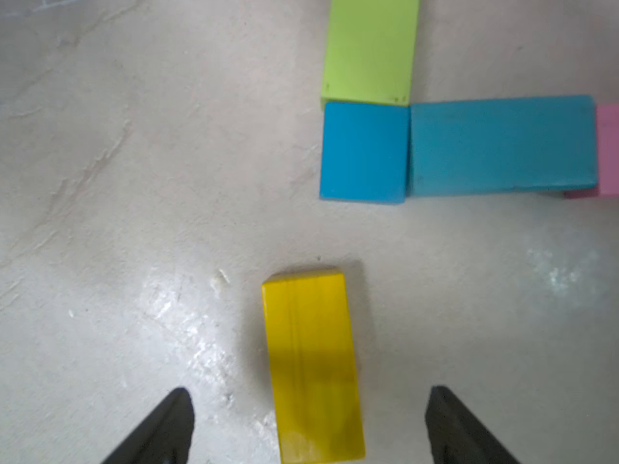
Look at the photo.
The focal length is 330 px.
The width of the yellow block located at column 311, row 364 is 30 mm.
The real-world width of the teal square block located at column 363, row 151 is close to 29 mm.
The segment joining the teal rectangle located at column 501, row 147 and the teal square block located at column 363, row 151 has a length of 46 mm.
